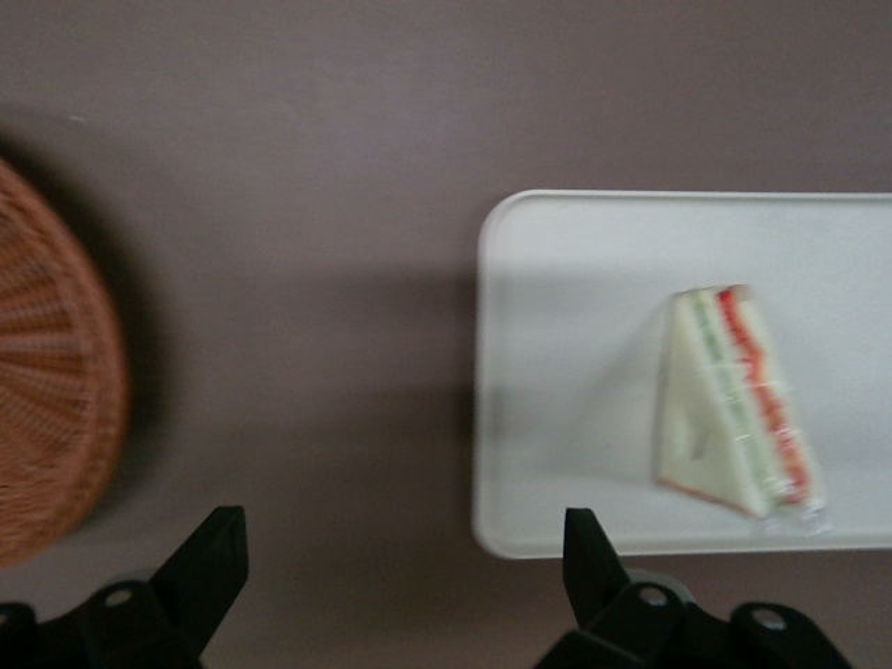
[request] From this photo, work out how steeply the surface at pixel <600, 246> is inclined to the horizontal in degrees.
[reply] Approximately 0 deg
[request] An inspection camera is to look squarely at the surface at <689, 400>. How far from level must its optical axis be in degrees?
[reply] Approximately 3 deg
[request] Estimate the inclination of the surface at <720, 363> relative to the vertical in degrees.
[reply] Approximately 25 deg
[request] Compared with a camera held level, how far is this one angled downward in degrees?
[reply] Approximately 75 deg
